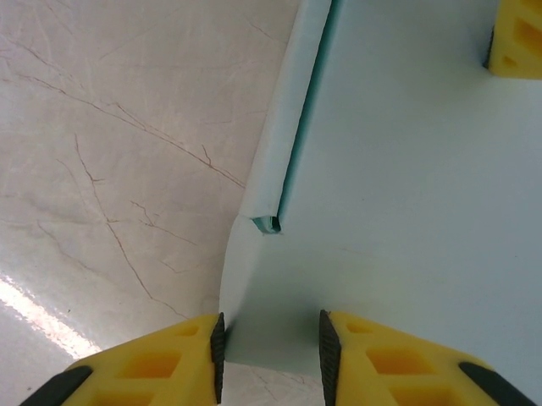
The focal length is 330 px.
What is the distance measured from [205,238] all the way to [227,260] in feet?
0.037

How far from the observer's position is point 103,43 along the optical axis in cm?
11.2

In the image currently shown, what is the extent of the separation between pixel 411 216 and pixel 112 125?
10.8 cm

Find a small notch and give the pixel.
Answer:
(267, 224)

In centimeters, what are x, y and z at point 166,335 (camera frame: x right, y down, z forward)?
(-2.3, 3.0, 7.5)

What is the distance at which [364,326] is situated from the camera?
78 millimetres

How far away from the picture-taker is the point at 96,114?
112 mm

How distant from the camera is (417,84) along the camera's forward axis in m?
0.114

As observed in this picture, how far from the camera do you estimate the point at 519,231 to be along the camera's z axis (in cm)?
11.8

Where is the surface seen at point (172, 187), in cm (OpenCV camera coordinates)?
(-3.3, -0.6, 11.7)

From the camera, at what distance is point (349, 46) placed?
0.114 metres

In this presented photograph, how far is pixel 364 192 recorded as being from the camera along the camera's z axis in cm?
11.5

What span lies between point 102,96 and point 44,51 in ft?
0.073

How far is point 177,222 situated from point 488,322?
117 millimetres

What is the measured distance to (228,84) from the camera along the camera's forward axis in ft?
0.396
